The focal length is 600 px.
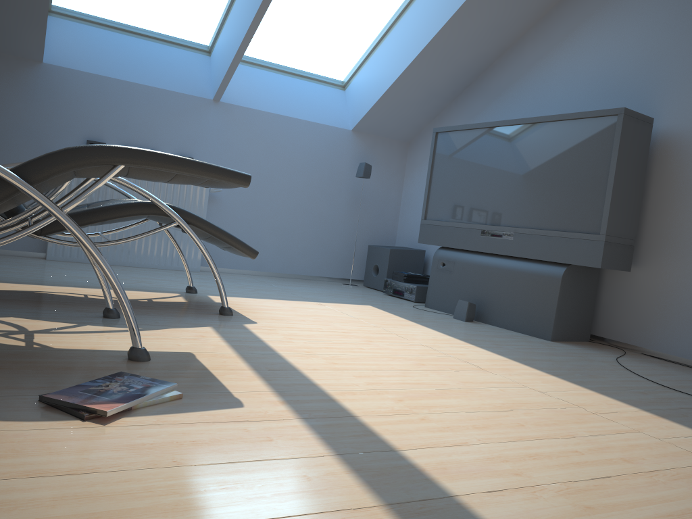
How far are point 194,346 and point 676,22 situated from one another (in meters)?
3.47

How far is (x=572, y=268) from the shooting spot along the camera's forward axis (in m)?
3.78

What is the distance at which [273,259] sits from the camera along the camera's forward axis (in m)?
5.64

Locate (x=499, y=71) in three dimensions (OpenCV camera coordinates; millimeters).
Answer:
(1301, -1593, 5092)

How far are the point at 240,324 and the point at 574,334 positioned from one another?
2193 millimetres

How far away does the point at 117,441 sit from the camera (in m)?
1.33

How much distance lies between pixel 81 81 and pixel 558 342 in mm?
4044

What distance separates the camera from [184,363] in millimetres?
2074

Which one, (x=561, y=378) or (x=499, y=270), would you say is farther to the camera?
(x=499, y=270)

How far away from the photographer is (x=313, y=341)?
2757mm

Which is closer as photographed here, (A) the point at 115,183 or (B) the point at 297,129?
(A) the point at 115,183

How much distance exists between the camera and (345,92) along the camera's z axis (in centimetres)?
607

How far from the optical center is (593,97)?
420 cm

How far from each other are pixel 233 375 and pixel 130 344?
1.63 ft

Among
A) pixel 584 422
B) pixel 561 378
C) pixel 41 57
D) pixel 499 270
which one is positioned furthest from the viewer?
pixel 41 57

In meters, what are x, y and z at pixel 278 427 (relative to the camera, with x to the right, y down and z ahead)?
(-0.17, 0.43, 1.55)

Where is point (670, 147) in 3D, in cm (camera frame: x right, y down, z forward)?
(198, -68, 367)

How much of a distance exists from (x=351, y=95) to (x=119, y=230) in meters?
3.13

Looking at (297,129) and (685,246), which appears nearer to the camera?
(685,246)

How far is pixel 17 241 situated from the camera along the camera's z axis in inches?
183

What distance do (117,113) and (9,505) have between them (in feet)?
14.4

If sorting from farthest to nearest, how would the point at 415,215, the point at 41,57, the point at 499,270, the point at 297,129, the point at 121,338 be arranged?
the point at 415,215 → the point at 297,129 → the point at 41,57 → the point at 499,270 → the point at 121,338

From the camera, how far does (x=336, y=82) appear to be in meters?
6.05
